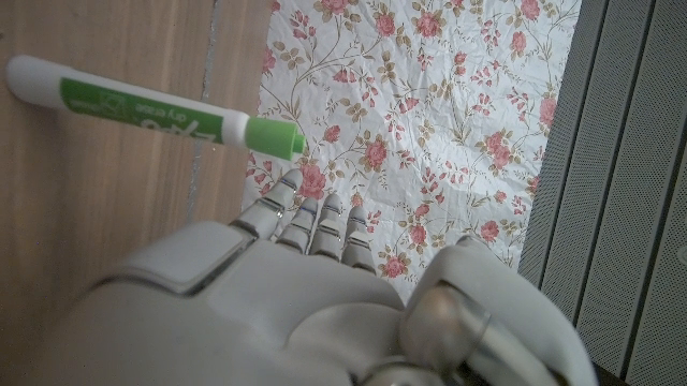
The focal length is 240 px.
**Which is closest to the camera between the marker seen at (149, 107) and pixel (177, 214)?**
the marker seen at (149, 107)

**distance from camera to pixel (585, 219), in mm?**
about 1156 mm

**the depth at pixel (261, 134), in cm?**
about 11.6 cm

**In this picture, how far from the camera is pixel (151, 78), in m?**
about 0.180 m

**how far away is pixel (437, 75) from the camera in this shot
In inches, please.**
about 24.2 in

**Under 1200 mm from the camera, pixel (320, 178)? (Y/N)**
Y

